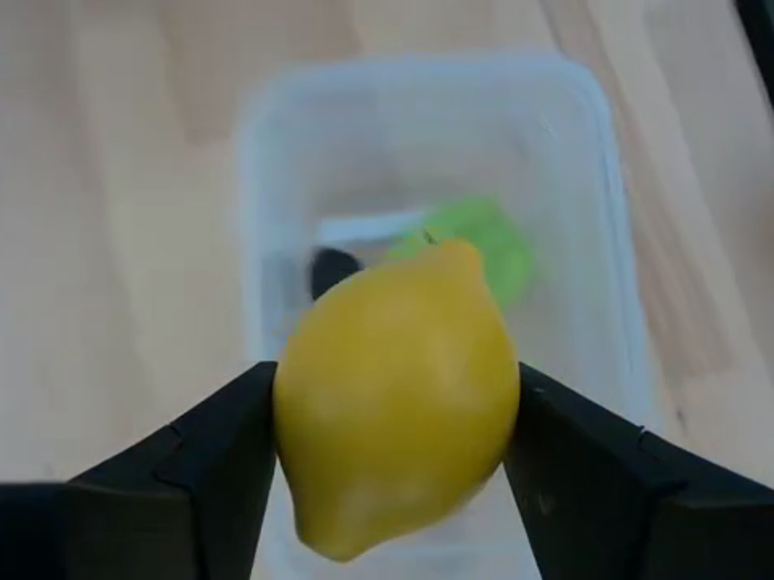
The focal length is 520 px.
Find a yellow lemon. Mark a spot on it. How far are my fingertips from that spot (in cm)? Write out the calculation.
Where the fingertips would meet: at (391, 387), depth: about 11.0 cm
Yellow lemon: at (397, 392), depth: about 7.9 cm
Forward = object depth - fingertip depth = 7.9 - 11.0 = -3.1 cm
Right of the fingertips: about -0.2 cm
Down from the fingertips: about -0.4 cm
Distance = sqrt(forward^2 + right^2 + down^2) = sqrt((-3.1)^2 + (-0.2)^2 + (-0.4)^2) = 3.1 cm
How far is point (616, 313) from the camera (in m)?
0.244
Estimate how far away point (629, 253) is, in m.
0.246
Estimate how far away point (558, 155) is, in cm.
25.2
